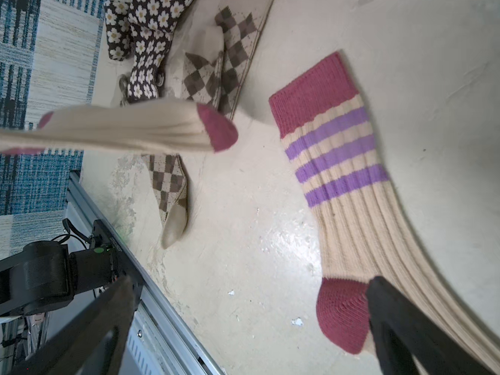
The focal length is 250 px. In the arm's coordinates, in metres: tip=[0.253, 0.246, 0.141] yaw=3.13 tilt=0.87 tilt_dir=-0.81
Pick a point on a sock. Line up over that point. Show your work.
Sock: pixel (367, 241)
Spot straight below the gripper: (358, 240)
Offset right in the image ≈ 0.006 m
Offset up in the image ≈ 0.000 m
Image right, in the arm's axes = (cos(yaw), sin(yaw)) = (cos(3.13), sin(3.13)) = (-1.000, 0.012)
Image up, in the arm's axes = (-sin(yaw), cos(yaw)) = (-0.012, -1.000)
Move = offset right × image right + offset up × image up = 0.006 × (-1.000, 0.012) + 0.000 × (-0.012, -1.000) = (-0.006, 0.000) m
Target = tip + move = (0.253, 0.246) + (-0.006, 0.000) = (0.247, 0.246) m
Length of the move = √((-0.006)² + 0.000²) = 0.006 m
Lined up to begin with (within 0.02 m)? 0.006 < 0.02, so yes
